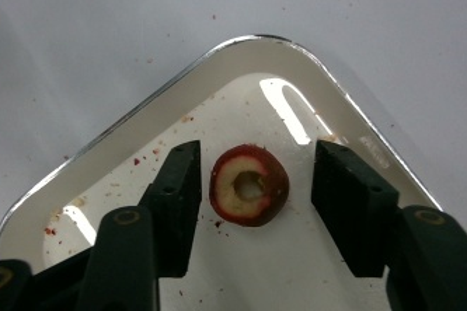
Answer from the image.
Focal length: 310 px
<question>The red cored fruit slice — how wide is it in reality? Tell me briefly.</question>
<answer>The true width of the red cored fruit slice is 2.7 centimeters.</answer>
